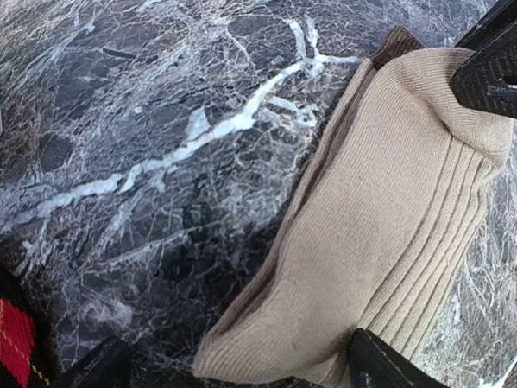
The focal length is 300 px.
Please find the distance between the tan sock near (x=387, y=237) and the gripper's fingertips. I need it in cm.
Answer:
6.8 cm
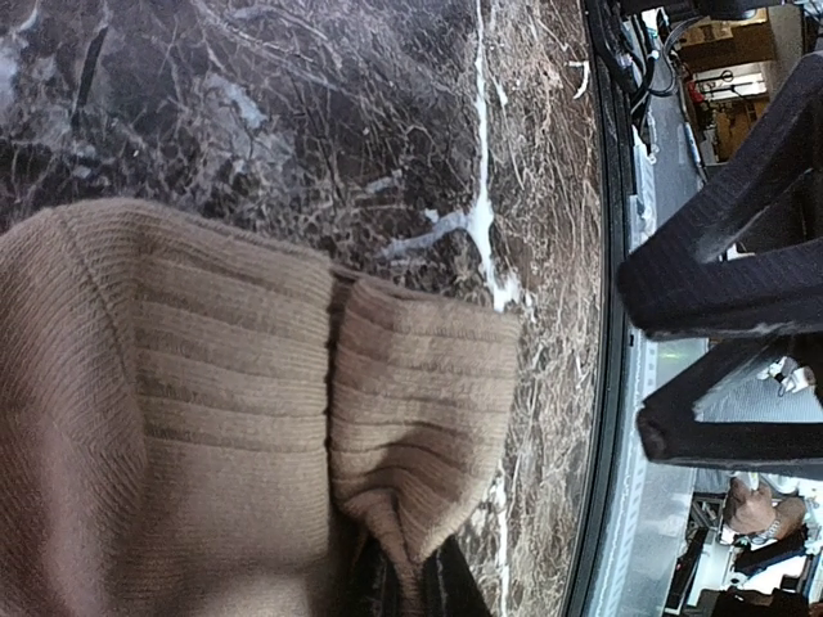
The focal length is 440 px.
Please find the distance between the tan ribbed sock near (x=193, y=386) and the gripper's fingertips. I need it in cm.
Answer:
6.2 cm
